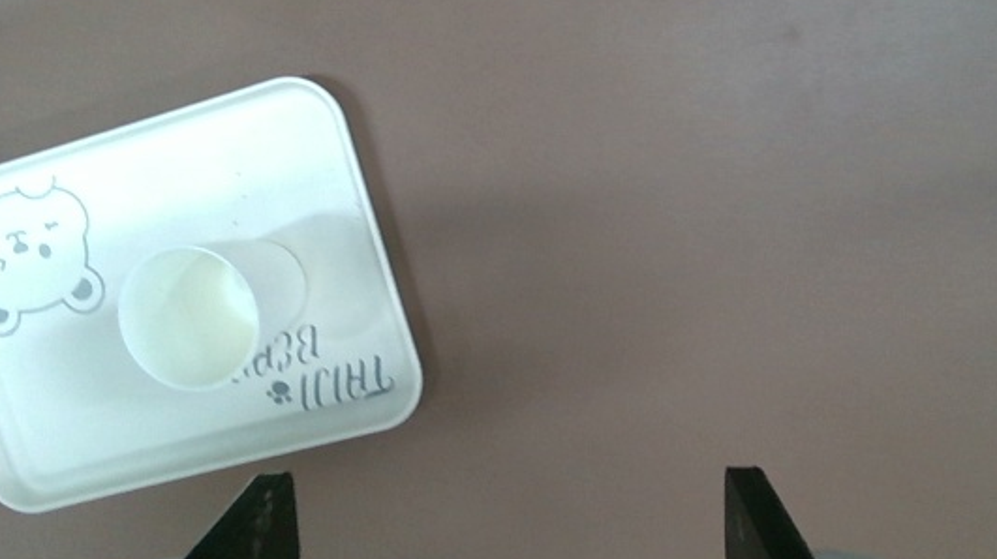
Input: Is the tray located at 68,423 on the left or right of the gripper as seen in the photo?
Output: left
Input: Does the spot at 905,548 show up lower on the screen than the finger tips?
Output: yes
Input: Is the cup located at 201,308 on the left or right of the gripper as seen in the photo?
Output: left
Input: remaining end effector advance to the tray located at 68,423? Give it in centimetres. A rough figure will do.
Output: 30 centimetres
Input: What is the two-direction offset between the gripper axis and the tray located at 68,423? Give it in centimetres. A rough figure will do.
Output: 31 centimetres left and 11 centimetres down
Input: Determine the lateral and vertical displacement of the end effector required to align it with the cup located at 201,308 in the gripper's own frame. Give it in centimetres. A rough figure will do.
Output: 20 centimetres left and 3 centimetres down
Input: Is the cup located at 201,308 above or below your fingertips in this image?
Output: above
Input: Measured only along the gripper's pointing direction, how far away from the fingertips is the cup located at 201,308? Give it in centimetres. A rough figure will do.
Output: 28 centimetres
